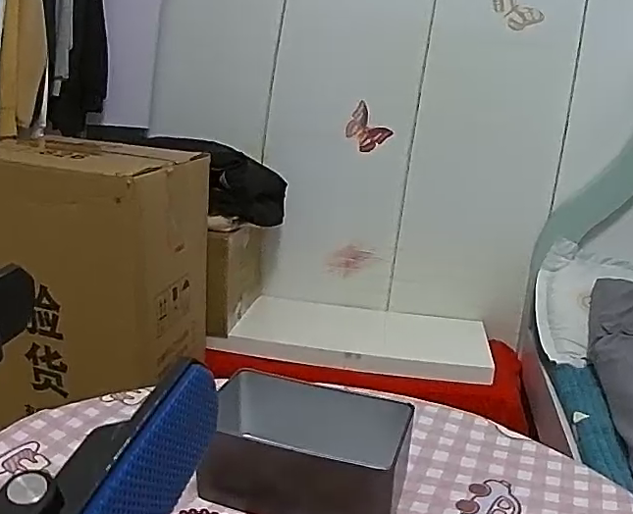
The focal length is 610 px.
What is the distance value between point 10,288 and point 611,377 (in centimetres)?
118.6

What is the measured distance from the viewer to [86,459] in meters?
0.089

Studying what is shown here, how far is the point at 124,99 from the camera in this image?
5.179 ft

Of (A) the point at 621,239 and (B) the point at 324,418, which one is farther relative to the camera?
(A) the point at 621,239

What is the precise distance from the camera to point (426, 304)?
1656 millimetres

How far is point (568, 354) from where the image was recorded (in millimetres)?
1294

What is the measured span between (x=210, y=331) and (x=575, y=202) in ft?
3.222

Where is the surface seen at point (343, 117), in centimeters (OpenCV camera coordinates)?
(6.7, -36.3, 156.0)

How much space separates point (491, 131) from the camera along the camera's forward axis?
4.917 ft

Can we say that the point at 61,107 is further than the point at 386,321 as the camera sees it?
No

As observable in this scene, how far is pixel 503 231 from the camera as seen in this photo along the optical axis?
156.3cm

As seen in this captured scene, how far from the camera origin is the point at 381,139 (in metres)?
1.558

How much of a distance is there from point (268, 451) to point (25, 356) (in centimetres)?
89.5

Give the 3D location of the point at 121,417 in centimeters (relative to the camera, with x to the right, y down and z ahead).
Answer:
(-17.7, 14.2, 50.9)

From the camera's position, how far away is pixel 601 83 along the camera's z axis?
140.5 centimetres

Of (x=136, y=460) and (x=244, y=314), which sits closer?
(x=136, y=460)

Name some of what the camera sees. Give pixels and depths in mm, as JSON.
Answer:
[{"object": "box", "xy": [309, 468], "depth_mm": 383}]

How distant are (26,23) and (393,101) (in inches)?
36.92
